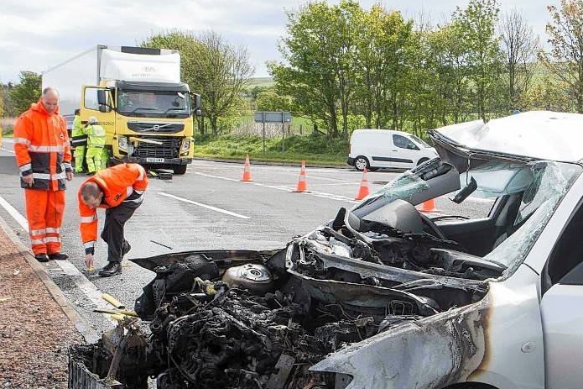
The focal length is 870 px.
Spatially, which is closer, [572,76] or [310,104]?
[572,76]

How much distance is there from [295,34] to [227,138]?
10.1m

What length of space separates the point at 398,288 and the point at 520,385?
0.71 meters

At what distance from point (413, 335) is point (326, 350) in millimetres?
511

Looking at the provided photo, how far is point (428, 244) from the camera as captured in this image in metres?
4.48

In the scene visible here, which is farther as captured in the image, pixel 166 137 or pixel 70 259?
pixel 166 137

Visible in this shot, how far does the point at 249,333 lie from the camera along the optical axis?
3.80 meters

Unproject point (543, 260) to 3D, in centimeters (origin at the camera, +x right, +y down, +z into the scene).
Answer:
(111, 28, 374)

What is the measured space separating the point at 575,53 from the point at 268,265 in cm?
4031

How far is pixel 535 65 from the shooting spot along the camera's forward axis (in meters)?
45.1

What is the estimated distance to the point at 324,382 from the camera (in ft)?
11.0

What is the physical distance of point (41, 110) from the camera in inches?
416

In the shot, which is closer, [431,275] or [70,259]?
[431,275]

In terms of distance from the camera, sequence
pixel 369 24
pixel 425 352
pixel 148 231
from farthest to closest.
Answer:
1. pixel 369 24
2. pixel 148 231
3. pixel 425 352

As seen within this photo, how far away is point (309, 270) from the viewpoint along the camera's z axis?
432 cm

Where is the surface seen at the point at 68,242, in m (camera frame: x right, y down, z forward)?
(-2.99, 0.67, 12.38)

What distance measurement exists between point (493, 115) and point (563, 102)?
420cm

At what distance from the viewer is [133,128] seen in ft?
88.3

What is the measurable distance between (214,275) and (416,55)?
45.9 m

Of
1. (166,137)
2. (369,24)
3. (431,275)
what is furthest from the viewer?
(369,24)

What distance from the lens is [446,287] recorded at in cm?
375

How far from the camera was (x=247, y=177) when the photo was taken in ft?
86.7

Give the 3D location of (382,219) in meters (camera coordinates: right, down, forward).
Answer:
(0.50, 0.14, 4.77)
